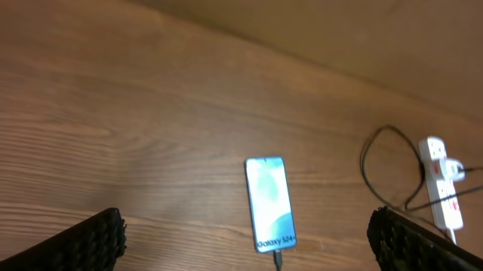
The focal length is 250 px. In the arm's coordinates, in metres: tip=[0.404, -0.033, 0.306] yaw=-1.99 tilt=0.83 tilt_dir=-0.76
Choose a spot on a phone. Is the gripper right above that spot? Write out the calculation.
Phone: pixel (272, 217)
Going straight down, the gripper lands at: (171, 215)
Offset right in the image ≈ 0.169 m
Offset up in the image ≈ -0.003 m
Image right, in the arm's axes = (cos(yaw), sin(yaw)) = (cos(-1.99), sin(-1.99)) = (-0.407, -0.913)
Image up, in the arm's axes = (-sin(yaw), cos(yaw)) = (0.913, -0.407)
Move = offset right · image right + offset up · image up = 0.169 · (-0.407, -0.913) + (-0.003) · (0.913, -0.407) = (-0.072, -0.153) m
New position = tip + move = (0.404, -0.033) + (-0.072, -0.153) = (0.332, -0.186) m
Distance to move = √((-0.072)² + (-0.153)²) = 0.169 m
Lined up (within 0.02 m)? 0.169 ≥ 0.02, so no
